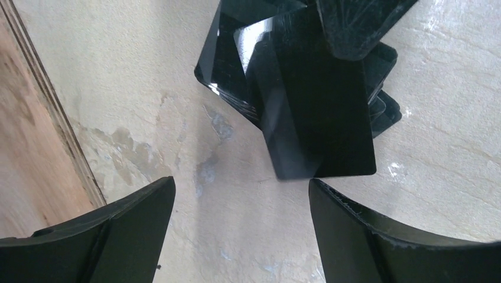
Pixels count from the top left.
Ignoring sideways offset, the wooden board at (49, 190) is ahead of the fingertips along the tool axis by 3.3 centimeters.
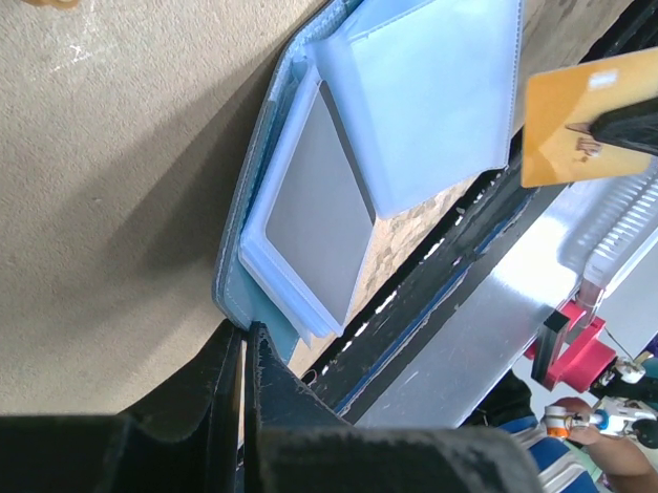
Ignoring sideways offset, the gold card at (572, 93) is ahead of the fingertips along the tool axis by 8.9 centimeters.
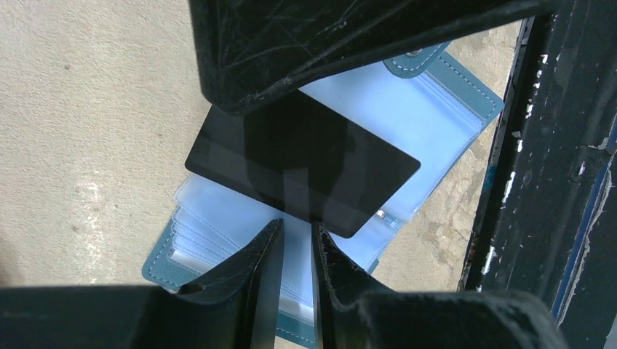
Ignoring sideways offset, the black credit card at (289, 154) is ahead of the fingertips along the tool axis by 1.8 centimeters.
